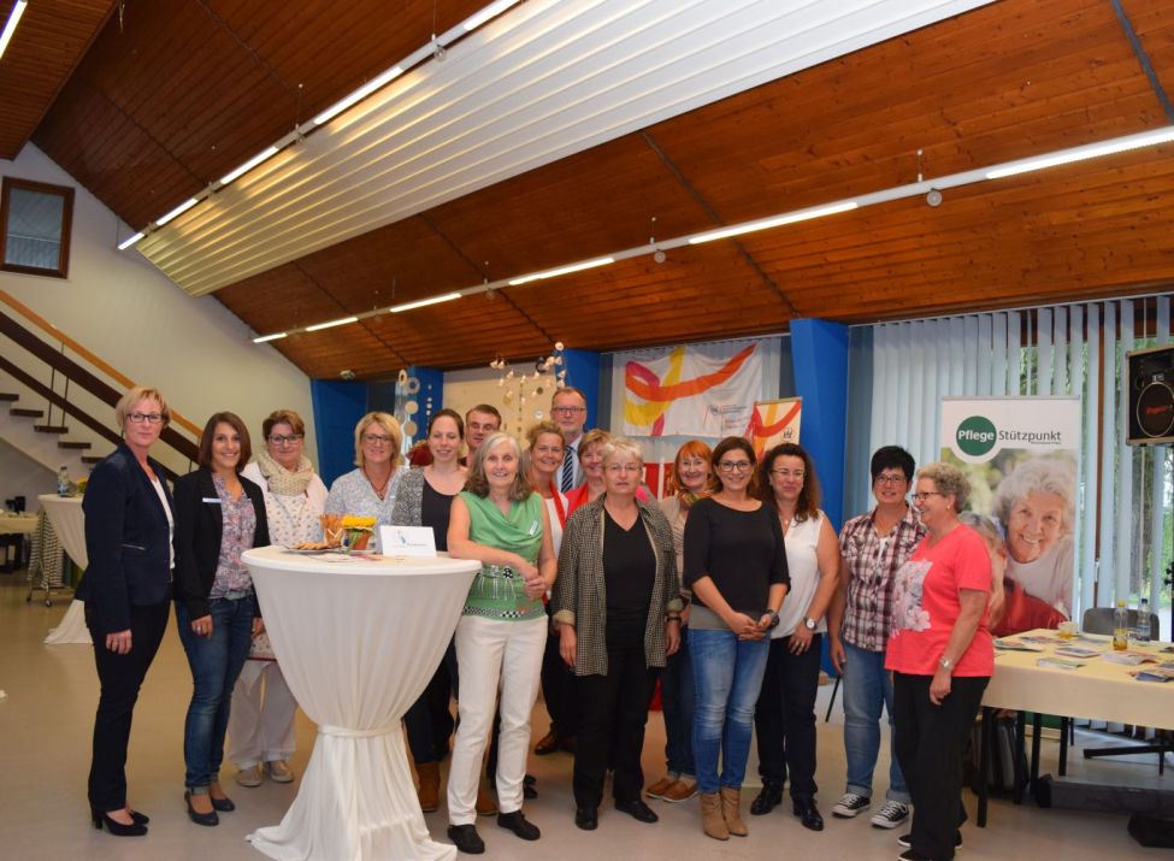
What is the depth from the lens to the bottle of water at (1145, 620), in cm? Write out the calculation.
Opposite edges: (1145, 599), (1145, 641)
Physical size across the line of sight ≈ 21.1 cm
Size in pixels = 641 - 599 = 42 px
Focal length ≈ 960 px
Depth = focal length × physical size / size in pixels = 960 × 21.1 / 42 = 482.3 cm
